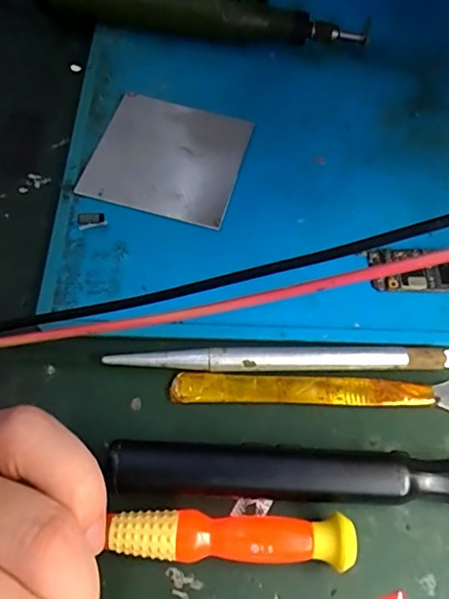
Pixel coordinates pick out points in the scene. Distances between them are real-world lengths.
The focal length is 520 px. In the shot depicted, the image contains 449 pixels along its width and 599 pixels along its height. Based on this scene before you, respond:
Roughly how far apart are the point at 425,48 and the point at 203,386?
0.746 ft

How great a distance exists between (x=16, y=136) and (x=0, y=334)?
0.110 metres

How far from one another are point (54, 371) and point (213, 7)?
19.4cm

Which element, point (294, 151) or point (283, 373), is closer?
point (283, 373)

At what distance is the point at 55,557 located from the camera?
0.122 metres

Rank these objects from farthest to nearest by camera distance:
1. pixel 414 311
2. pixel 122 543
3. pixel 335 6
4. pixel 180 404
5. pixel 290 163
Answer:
pixel 335 6, pixel 290 163, pixel 414 311, pixel 180 404, pixel 122 543

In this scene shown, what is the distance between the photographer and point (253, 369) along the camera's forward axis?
0.194 metres

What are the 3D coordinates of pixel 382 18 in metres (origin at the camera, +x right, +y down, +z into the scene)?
(0.090, -0.160, 0.292)

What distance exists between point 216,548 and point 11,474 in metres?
0.068

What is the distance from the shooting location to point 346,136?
253 mm

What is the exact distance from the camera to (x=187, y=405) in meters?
0.190

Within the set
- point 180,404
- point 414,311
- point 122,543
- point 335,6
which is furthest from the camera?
point 335,6

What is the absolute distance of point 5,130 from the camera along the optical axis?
0.823ft

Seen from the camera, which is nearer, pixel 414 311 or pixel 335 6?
pixel 414 311

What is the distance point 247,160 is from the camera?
24.1 cm

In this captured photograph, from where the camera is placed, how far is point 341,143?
0.823 feet

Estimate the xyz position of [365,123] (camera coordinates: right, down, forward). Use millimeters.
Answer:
(71, -88, 258)

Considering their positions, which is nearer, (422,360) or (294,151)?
(422,360)

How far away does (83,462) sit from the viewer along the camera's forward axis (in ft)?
0.450

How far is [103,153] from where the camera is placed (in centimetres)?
23.7

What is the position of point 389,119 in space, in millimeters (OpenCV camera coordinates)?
(83, -91, 260)

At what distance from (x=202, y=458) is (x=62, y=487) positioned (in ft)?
0.174

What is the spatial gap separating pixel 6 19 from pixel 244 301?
0.721 feet
